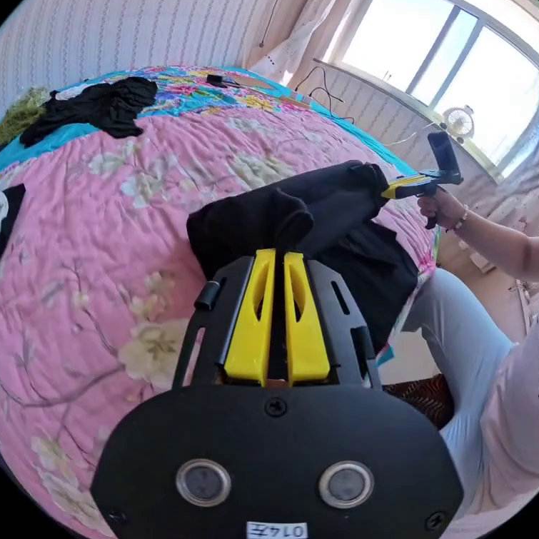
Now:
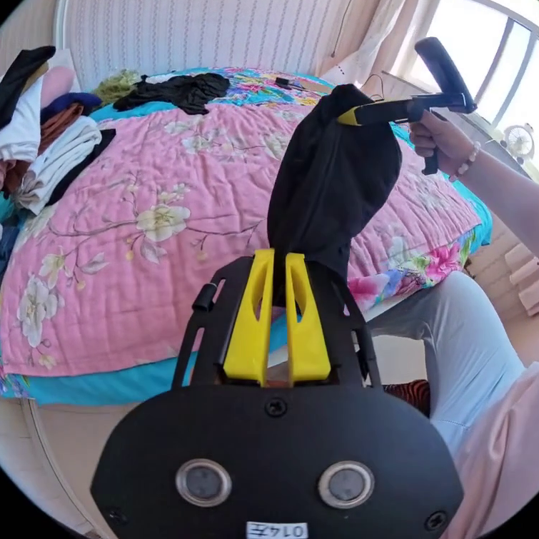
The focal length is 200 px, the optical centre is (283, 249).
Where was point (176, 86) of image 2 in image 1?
[93, 98]
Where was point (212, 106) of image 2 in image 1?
[144, 120]
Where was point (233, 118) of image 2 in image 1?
[179, 137]
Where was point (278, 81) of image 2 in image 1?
[210, 79]
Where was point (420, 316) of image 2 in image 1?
[419, 317]
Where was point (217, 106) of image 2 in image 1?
[150, 120]
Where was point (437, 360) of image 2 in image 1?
[448, 358]
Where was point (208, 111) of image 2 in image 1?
[141, 130]
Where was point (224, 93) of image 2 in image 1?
[153, 100]
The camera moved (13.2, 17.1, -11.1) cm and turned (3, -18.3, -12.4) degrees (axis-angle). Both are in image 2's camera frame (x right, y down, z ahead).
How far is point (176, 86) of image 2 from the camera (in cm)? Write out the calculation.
In image 1: (93, 98)
Lens distortion: too large to triangulate
Estimated depth ≈ 81.4 cm
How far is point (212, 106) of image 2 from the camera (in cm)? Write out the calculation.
In image 1: (144, 120)
Lens distortion: too large to triangulate
Estimated depth ≈ 73.2 cm
